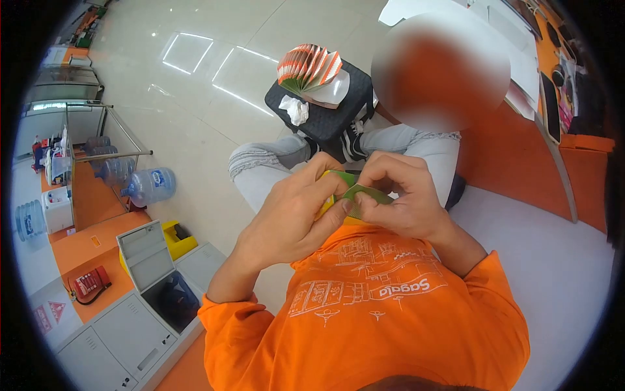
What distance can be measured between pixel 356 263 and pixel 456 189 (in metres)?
0.912

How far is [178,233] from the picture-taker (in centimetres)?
126.5

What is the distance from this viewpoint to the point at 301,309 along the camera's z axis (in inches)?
9.40

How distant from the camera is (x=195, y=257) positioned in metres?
1.210

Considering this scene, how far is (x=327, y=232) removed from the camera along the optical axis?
0.644 ft

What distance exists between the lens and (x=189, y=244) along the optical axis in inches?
47.97

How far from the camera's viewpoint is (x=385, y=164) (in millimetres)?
180

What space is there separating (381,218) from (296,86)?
0.426 metres

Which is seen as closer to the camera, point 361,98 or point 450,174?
point 450,174

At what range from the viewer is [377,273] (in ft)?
1.013

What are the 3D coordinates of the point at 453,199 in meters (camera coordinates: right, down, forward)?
(0.782, 0.013, 0.946)

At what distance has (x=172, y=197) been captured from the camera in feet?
4.151

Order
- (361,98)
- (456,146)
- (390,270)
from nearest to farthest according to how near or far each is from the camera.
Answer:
(390,270) → (456,146) → (361,98)

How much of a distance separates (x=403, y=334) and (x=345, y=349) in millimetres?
65

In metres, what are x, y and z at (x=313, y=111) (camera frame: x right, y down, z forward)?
(-0.012, -0.276, 0.600)

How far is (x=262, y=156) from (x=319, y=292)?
38.3cm

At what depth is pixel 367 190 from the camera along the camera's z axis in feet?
0.713

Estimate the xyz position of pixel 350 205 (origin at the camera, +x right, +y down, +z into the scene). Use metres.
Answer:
(0.036, 0.009, 0.216)

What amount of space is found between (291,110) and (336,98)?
142 millimetres

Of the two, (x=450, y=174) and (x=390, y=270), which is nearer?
(x=390, y=270)

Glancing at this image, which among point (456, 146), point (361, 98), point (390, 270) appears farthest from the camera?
point (361, 98)

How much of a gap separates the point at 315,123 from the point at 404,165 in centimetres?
47.9
